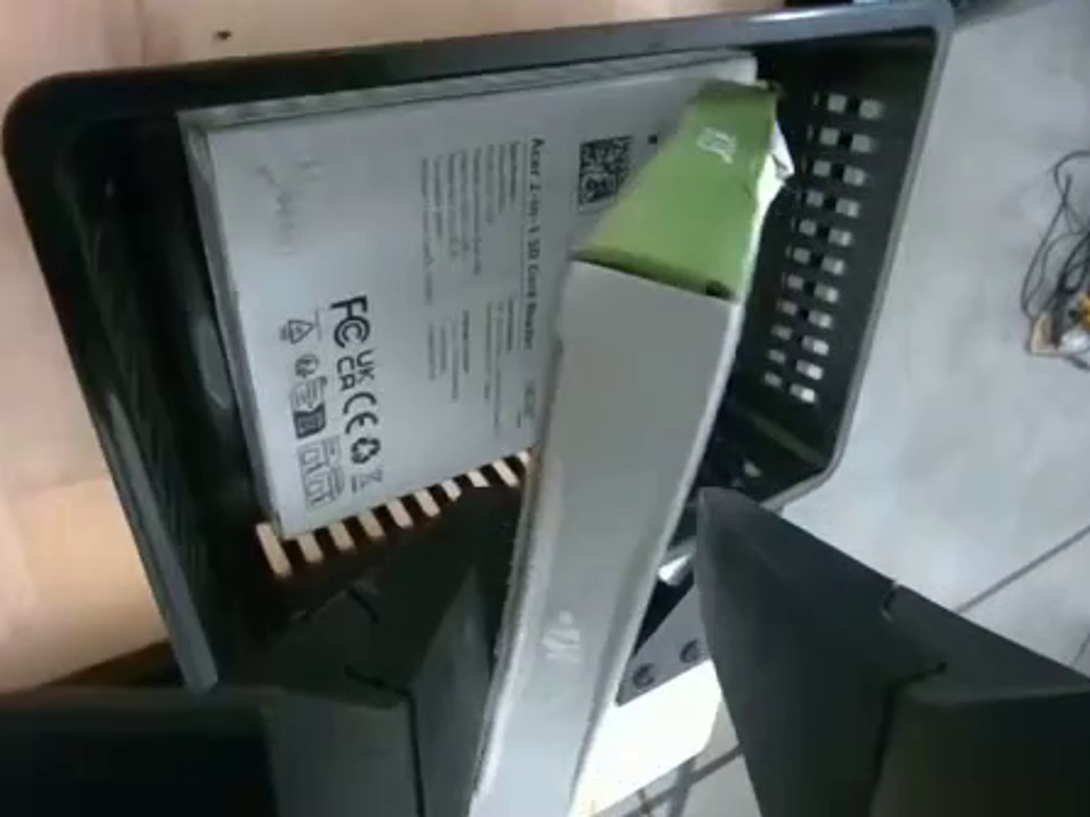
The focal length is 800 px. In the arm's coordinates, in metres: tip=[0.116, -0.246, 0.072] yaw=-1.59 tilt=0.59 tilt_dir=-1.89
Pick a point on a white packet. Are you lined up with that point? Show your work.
White packet: pixel (599, 522)
Spot straight below the gripper: (414, 350)
Error right in the picture ≈ -0.015 m (measured in the arm's xy plane; from this camera angle, the point appears right of the landing spot)
Error up in the picture ≈ 0.020 m (measured in the arm's xy plane; from this camera angle, the point appears below the landing spot)
Picture right, in the arm's axes = (cos(yaw), sin(yaw)) = (cos(-1.59), sin(-1.59)) = (-0.019, -1.000)
Picture up, in the arm's axes = (-sin(yaw), cos(yaw)) = (1.000, -0.019)
Move = error right × picture right + error up × picture up = -0.015 × (-0.019, -1.000) + 0.020 × (1.000, -0.019) = (0.020, 0.015) m
Target = tip + move = (0.116, -0.246) + (0.020, 0.015) = (0.136, -0.231) m
Length of the move = √(0.020² + 0.015²) = 0.025 m
Lined up (within 0.02 m)? 0.025 ≥ 0.02, so no
